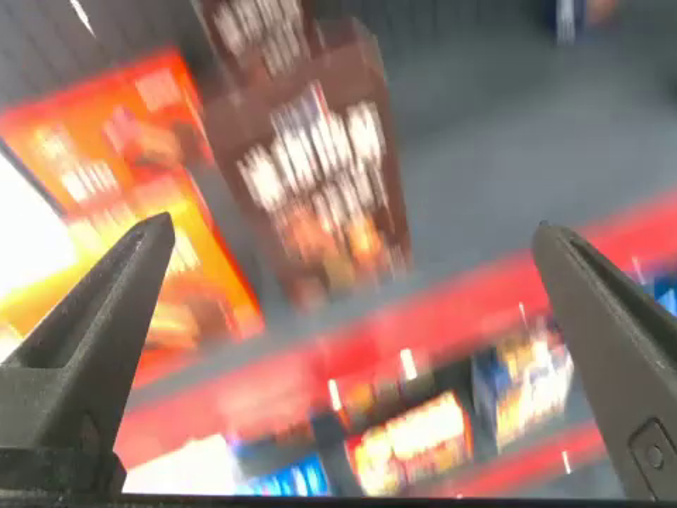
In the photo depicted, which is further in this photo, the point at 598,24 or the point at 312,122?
the point at 598,24

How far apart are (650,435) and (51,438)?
0.099m

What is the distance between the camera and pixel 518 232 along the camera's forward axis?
1.019ft

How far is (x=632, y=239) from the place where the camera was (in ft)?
1.016

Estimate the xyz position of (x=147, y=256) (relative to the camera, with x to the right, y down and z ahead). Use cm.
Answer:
(-4.4, 0.0, 10.5)

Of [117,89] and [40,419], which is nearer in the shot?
[40,419]

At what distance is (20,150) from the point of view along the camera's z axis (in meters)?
0.396

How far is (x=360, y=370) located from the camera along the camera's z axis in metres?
0.307

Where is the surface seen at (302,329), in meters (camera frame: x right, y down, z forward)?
(-0.023, 0.048, 0.296)

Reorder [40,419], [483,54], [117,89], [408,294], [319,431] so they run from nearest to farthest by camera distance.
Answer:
[40,419], [408,294], [117,89], [483,54], [319,431]

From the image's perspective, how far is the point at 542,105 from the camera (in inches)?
15.96

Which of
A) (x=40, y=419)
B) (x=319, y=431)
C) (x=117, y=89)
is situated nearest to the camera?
(x=40, y=419)

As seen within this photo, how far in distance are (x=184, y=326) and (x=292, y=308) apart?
7.0 centimetres

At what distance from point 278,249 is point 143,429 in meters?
0.144

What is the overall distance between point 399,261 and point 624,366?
222mm

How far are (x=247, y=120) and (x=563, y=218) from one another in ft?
0.703

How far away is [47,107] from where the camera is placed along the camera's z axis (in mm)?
418

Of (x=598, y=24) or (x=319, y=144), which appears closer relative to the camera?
(x=319, y=144)

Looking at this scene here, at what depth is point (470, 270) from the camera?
11.75 inches

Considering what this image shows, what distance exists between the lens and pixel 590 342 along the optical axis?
10.1cm

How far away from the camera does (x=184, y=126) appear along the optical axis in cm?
43.1

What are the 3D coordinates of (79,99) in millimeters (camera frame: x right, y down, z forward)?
(-223, -133, 390)

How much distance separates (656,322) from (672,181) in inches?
11.06
